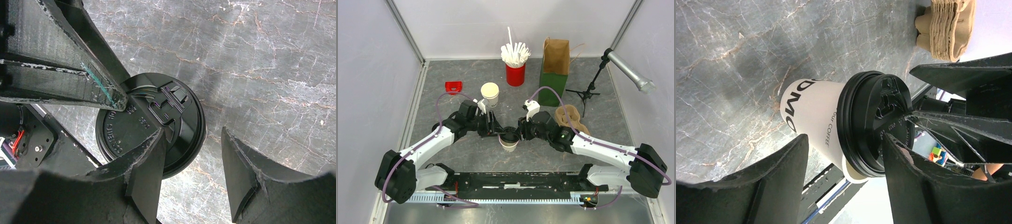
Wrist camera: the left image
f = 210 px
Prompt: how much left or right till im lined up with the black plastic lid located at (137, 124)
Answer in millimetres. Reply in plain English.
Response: The side-to-side move that centers the gripper on the black plastic lid located at (137, 124) is 43 mm left.

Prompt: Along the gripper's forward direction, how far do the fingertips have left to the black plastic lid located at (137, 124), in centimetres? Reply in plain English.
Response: To be level with the black plastic lid located at (137, 124), the gripper must still advance 1.1 cm.

